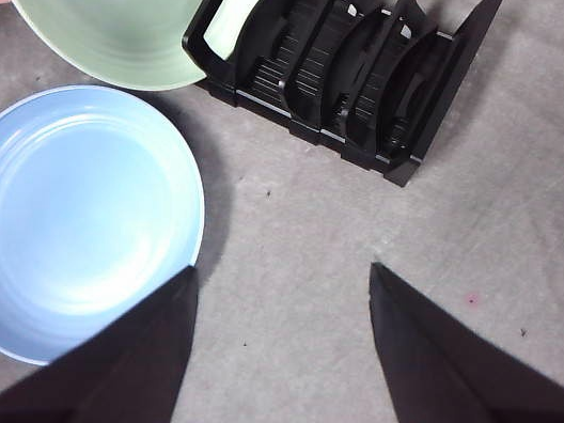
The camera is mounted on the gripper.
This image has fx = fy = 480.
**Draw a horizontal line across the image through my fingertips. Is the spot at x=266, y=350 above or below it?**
In the image, the spot at x=266, y=350 is below the fingertips.

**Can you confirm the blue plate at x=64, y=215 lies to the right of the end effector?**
no

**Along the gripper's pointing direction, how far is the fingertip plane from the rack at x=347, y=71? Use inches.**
The rack at x=347, y=71: 9.7 inches.

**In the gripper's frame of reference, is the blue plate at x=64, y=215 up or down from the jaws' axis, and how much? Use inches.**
It's 3.8 inches down in the gripper's frame.

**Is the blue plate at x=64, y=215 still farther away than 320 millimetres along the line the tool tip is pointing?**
no

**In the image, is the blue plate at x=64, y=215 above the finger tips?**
Yes.

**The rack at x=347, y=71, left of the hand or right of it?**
From what I can see, right.

